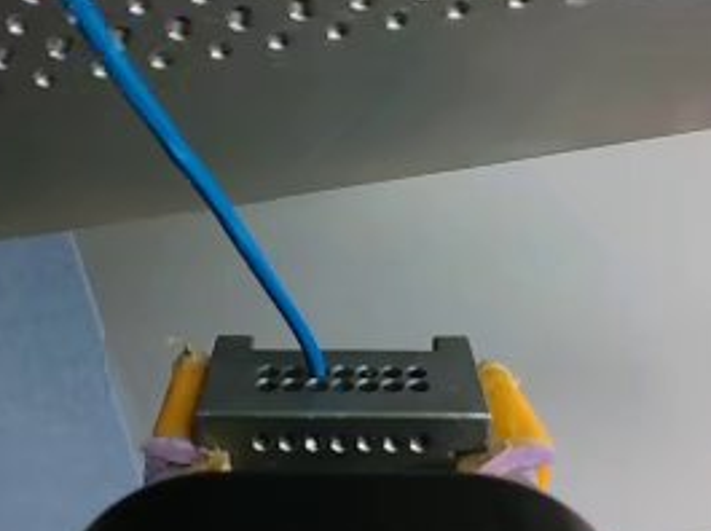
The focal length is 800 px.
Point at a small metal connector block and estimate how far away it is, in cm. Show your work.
Location: (390, 417)
Edge pixels: (202, 402), (487, 406)
Size in pixels = √((487 − 202)² + (406 − 402)²) = 285 px
Actual size ≈ 4.0 cm
Distance = focal length × actual size / size in pixels = 800 × 4.0 / 285 = 11.2 cm
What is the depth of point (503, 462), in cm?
11.2
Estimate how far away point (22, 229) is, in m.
0.321
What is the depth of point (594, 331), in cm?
62.1
